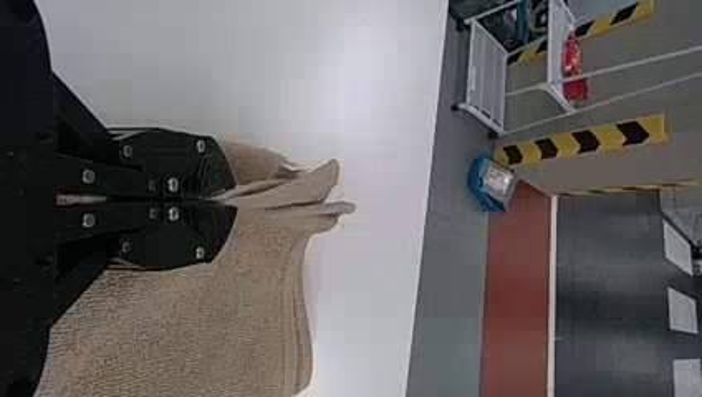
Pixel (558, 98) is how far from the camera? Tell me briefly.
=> 1.67 m.
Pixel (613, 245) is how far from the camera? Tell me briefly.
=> 3.49 m.
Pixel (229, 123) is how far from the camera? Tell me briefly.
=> 0.29 m.
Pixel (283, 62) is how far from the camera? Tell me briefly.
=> 0.33 m.
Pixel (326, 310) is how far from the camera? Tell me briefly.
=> 0.34 m.
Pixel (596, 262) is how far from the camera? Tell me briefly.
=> 3.13 m.
